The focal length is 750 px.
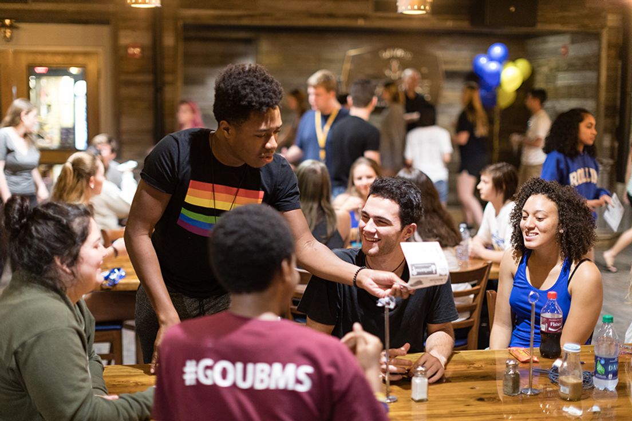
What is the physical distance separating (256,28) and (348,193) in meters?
4.67

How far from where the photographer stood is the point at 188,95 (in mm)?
9281

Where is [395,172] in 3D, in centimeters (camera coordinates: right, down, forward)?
(93, -45, 879)

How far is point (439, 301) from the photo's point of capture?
271 centimetres

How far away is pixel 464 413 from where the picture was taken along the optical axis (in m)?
2.11

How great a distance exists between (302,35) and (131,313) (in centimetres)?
629

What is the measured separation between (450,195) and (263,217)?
9.09 metres

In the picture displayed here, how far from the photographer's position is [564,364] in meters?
2.28

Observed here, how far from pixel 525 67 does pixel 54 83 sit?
598 cm

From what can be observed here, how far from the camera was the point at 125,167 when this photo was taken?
6457 millimetres

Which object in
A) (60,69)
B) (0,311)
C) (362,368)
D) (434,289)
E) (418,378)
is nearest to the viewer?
(362,368)

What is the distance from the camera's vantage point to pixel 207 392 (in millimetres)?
1347

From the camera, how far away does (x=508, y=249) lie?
3160mm

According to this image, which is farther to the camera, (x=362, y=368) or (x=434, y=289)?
(x=434, y=289)

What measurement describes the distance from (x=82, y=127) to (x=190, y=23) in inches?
67.7

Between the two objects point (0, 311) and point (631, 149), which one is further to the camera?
point (631, 149)

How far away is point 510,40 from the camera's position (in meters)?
10.1

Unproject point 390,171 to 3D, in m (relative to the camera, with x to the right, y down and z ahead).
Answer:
(0.86, -0.45, 8.62)

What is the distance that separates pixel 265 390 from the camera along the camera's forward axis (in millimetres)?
1310

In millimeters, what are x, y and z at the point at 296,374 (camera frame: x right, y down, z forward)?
(-33, 286, 1298)

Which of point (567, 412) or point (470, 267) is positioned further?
point (470, 267)

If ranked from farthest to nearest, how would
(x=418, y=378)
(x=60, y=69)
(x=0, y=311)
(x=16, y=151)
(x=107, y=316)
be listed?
1. (x=60, y=69)
2. (x=16, y=151)
3. (x=107, y=316)
4. (x=418, y=378)
5. (x=0, y=311)

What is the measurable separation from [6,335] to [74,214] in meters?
0.35
